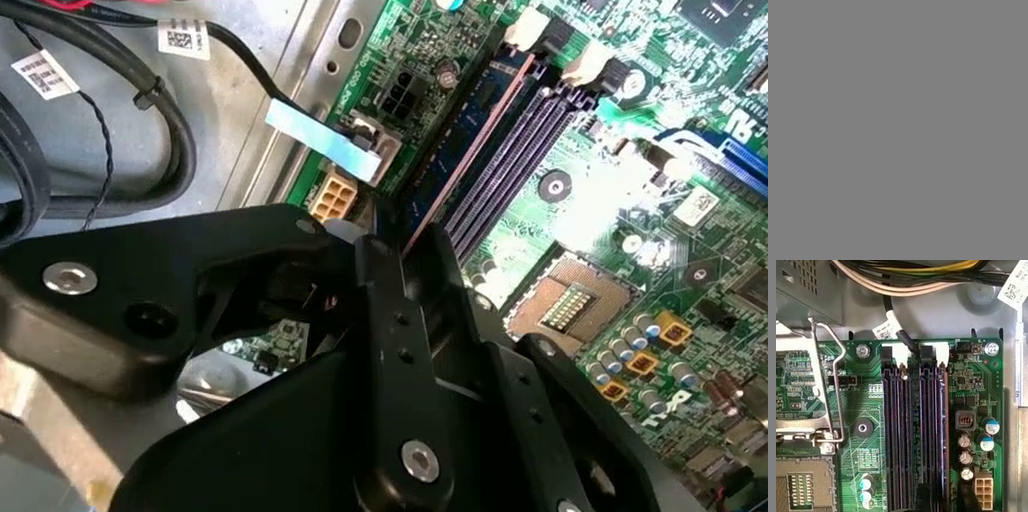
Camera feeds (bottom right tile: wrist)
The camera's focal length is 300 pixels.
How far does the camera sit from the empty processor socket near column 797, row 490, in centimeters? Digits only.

17.9

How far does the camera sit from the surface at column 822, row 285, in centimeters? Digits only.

15.0

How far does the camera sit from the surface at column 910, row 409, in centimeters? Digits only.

16.4

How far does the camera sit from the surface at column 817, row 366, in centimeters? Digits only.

15.2

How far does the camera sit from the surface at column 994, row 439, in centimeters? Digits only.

17.0

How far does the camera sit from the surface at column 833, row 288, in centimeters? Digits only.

16.8

